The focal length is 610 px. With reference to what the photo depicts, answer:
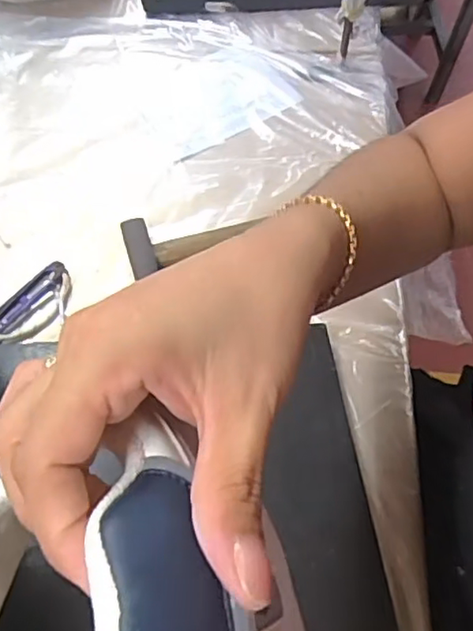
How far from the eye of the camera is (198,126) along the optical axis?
0.543 meters

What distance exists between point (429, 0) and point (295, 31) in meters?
1.135

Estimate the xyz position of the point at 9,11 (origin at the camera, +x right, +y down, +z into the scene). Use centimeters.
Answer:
(-24.6, -32.9, 62.7)

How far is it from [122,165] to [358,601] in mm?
380

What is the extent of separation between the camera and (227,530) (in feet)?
0.521

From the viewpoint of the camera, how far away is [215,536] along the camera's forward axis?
15.9 cm

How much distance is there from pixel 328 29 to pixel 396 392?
389 millimetres

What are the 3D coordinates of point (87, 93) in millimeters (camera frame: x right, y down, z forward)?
(-144, -213, 565)

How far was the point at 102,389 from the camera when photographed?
16.8cm

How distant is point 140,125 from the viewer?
544 mm

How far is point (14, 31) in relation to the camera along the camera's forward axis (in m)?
0.606

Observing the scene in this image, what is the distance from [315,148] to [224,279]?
1.241ft

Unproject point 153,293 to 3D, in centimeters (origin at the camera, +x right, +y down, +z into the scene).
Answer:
(-2.5, -0.7, 18.0)

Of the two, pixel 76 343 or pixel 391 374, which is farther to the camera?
pixel 391 374

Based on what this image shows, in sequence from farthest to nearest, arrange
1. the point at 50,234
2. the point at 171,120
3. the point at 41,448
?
the point at 171,120 → the point at 50,234 → the point at 41,448

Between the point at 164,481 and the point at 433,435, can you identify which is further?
the point at 433,435

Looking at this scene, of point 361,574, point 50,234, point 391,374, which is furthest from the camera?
point 50,234

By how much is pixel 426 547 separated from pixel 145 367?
0.295m

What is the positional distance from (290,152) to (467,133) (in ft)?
0.757

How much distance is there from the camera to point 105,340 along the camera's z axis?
6.63 inches

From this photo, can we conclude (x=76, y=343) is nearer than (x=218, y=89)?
Yes

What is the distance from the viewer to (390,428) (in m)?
0.424

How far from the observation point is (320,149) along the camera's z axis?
1.743 feet
